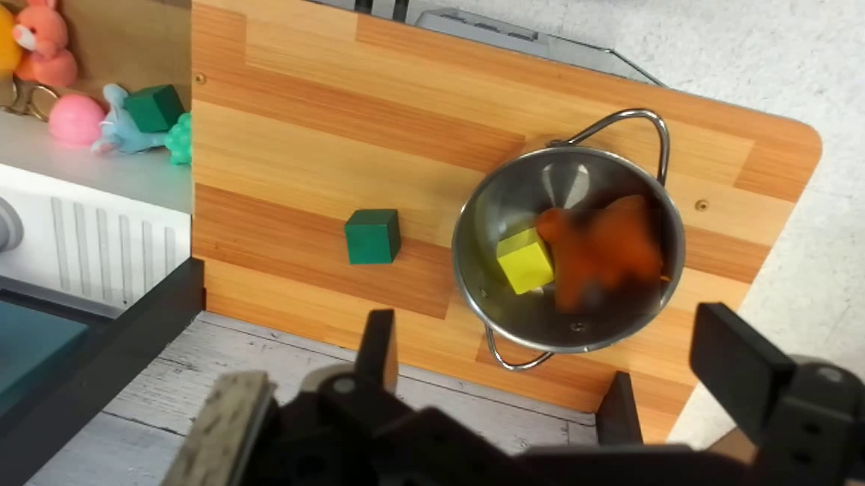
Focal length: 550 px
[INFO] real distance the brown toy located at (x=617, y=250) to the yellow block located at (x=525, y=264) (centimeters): 5.6
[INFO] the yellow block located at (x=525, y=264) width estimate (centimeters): 3.0
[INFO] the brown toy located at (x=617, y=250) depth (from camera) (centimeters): 32.3
